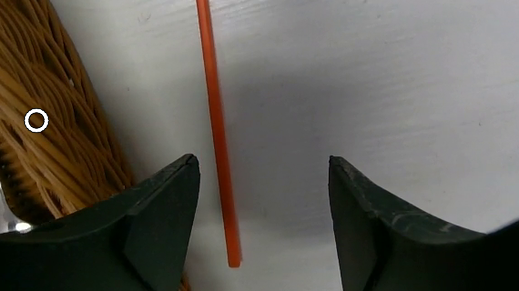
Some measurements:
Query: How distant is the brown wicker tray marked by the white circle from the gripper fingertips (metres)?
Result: 0.087 meters
